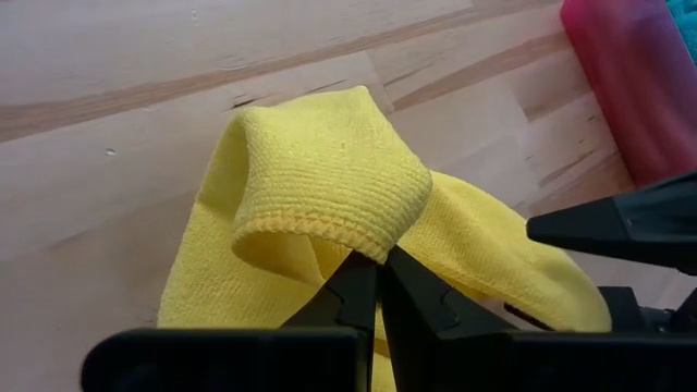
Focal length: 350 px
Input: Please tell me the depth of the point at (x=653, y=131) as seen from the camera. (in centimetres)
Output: 28.6
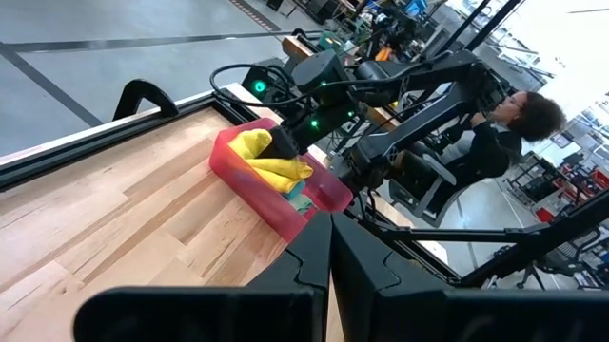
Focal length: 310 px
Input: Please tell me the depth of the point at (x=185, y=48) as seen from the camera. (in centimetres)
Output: 282.2
